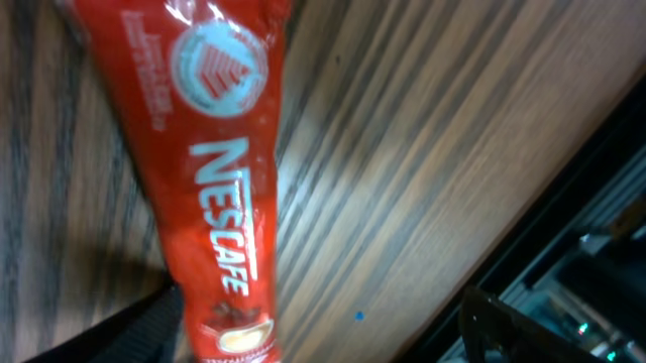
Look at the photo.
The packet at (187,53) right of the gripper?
No.

